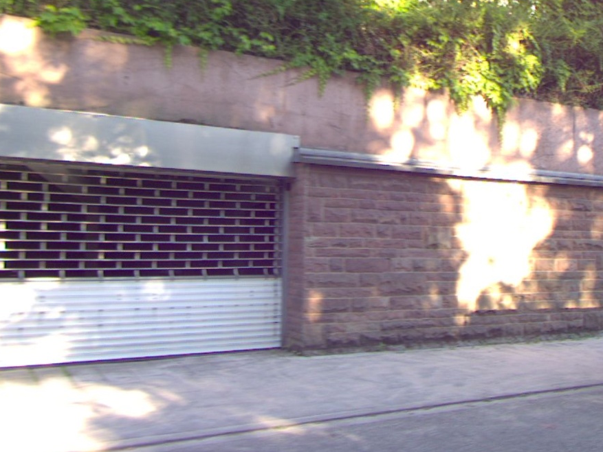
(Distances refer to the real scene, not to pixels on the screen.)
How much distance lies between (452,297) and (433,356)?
1.32 m

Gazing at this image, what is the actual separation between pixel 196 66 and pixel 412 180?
309cm

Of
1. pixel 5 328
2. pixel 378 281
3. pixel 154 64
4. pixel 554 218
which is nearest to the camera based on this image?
pixel 5 328

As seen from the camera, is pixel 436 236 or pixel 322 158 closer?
pixel 322 158

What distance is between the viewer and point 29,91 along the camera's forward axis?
7424mm

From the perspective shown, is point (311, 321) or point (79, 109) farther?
point (311, 321)

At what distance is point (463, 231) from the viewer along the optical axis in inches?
367

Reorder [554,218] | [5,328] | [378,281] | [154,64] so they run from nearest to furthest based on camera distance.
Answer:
[5,328]
[154,64]
[378,281]
[554,218]

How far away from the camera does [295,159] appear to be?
833 centimetres

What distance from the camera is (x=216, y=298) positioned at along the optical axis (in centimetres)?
826

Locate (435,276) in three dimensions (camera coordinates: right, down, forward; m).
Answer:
(1.83, 0.66, 9.10)

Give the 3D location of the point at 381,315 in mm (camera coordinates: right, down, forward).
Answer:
(1051, 1119, 8725)

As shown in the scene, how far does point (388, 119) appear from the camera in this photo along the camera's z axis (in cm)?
950

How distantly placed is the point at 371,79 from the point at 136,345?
4.60m

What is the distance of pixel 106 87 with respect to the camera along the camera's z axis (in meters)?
7.80

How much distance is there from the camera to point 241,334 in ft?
27.7

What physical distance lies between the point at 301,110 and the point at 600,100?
225 inches

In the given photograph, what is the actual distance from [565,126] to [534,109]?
741 millimetres

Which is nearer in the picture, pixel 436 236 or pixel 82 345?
pixel 82 345

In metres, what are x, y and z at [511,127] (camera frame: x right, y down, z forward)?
(3.31, -1.49, 10.49)

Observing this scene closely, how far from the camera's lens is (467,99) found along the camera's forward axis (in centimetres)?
1004

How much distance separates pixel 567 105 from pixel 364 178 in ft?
14.8

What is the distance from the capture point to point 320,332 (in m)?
8.30
